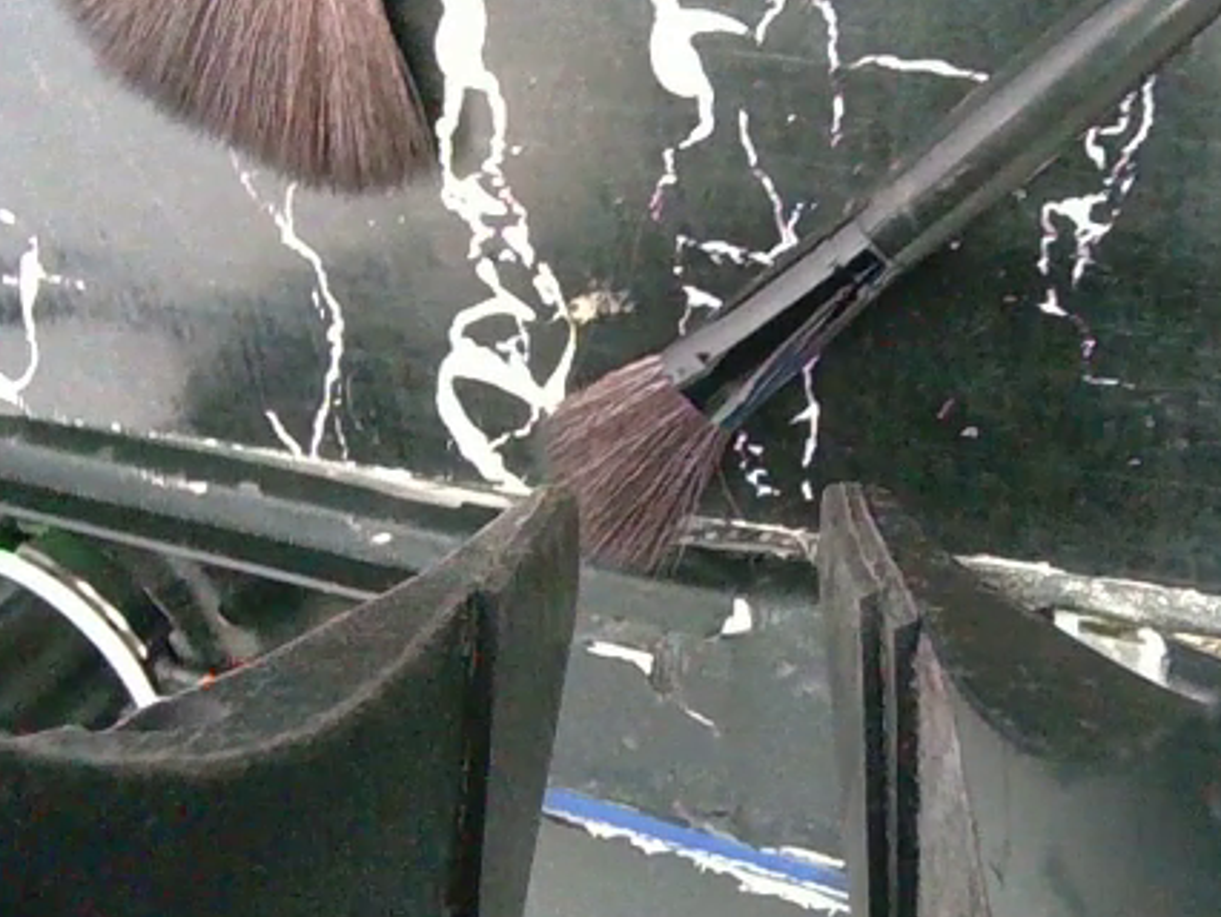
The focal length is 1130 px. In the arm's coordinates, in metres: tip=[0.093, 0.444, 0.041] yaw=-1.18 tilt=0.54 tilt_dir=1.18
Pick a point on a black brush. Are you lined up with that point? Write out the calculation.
Black brush: at (634, 442)
Going straight down, the gripper lands at: (767, 420)
Gap right in the image ≈ -0.018 m
Gap up in the image ≈ -0.004 m
Image right, in the arm's axes = (cos(yaw), sin(yaw)) = (cos(-1.18), sin(-1.18)) = (0.381, -0.925)
Image up, in the arm's axes = (-sin(yaw), cos(yaw)) = (0.925, 0.381)
Move = gap right × image right + gap up × image up = -0.018 × (0.381, -0.925) + (-0.004) × (0.925, 0.381) = (-0.011, 0.015) m
Target = tip + move = (0.093, 0.444) + (-0.011, 0.015) = (0.082, 0.459) m
Length of the move = √((-0.011)² + 0.015²) = 0.019 m
Lined up (within 0.02 m)? 0.019 < 0.02, so yes
